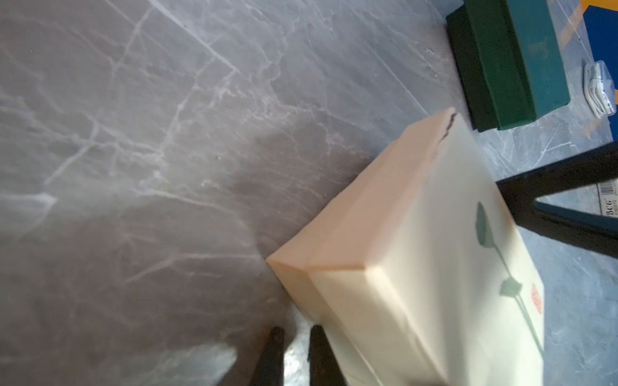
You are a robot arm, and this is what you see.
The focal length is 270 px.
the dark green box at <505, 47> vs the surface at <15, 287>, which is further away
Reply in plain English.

The dark green box at <505, 47> is more distant.

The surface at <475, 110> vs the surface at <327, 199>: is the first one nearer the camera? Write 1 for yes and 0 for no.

0

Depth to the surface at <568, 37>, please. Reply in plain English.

Depth: 373 millimetres.

